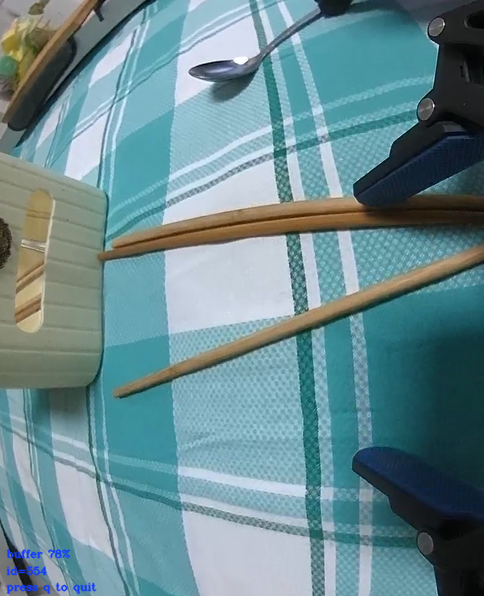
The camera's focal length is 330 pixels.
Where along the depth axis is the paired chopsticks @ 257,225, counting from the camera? Approximately 14.7 cm
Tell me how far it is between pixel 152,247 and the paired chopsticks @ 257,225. Approximately 7.3 cm
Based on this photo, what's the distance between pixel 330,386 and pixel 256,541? Approximately 8.7 cm
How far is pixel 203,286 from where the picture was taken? Approximately 16.6 cm
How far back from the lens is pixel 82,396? Approximately 22.4 cm
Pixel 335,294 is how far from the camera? Approximately 12.6 cm
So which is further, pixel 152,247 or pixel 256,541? Pixel 152,247
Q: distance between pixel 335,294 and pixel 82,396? Approximately 20.4 cm
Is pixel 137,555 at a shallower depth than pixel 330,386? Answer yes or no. No
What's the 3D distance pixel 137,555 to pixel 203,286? Approximately 19.8 cm
